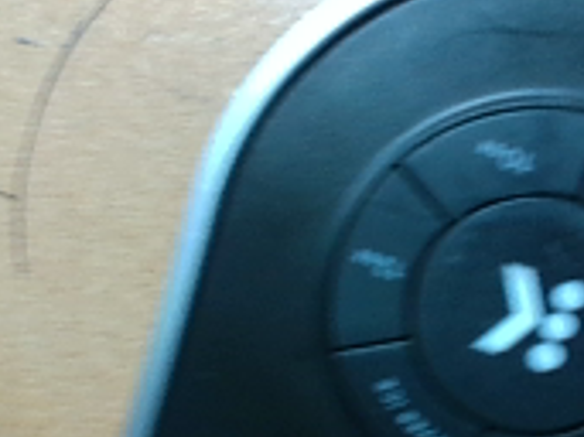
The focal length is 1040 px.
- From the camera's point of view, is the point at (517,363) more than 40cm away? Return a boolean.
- false
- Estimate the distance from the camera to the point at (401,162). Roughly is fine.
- 17cm
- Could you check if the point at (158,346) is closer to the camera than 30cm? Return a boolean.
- true
